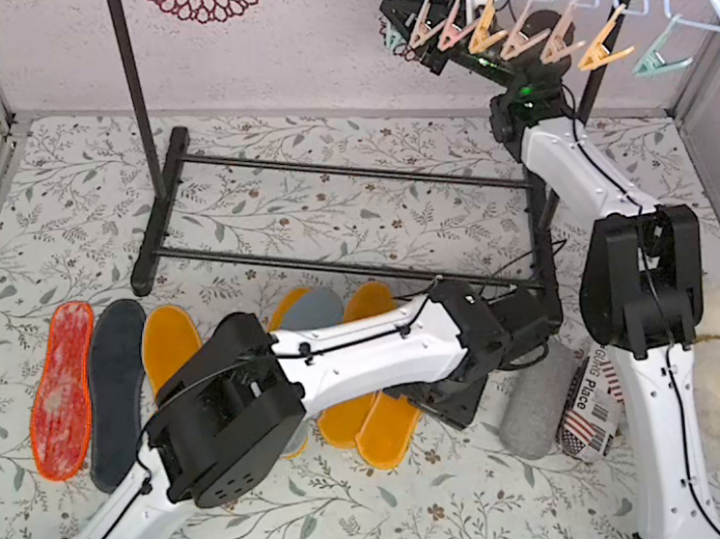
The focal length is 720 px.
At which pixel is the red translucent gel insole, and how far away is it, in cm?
(63, 405), 90.2 cm
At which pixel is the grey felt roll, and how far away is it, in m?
(533, 397), 0.883 m
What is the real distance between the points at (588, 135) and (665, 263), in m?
0.563
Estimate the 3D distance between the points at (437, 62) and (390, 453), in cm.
47.7
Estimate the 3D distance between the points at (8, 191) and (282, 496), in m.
0.645
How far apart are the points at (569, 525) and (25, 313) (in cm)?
74.4
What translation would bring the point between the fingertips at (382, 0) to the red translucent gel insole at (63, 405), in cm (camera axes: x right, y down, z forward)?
-39.8, 50.2, 2.9
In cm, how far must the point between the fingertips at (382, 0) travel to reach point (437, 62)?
10.4
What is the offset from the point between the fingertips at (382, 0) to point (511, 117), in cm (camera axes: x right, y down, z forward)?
14.4, 14.6, -4.4
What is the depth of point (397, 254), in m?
1.064
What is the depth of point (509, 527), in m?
0.822
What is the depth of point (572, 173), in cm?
73.7
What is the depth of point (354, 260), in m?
1.048
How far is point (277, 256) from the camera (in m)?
1.056
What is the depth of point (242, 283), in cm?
102.9
